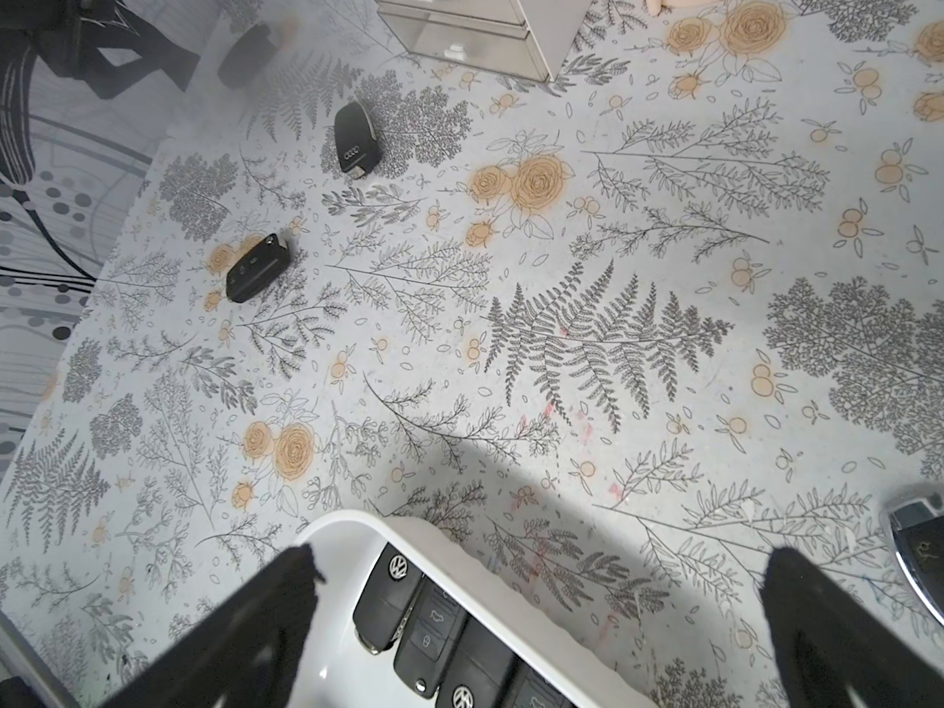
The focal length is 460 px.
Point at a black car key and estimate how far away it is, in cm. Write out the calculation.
Location: (437, 620)
Edge pixels: (403, 628), (453, 648)
Apparent size = sqrt((453 - 403)^2 + (648 - 628)^2) = 54 px
Physical size ≈ 3.2 cm
Distance = focal length * physical size / apparent size = 460 * 3.2 / 54 = 27.3 cm
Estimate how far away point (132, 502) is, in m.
0.403
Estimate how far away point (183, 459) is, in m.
0.395
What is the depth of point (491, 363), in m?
0.318
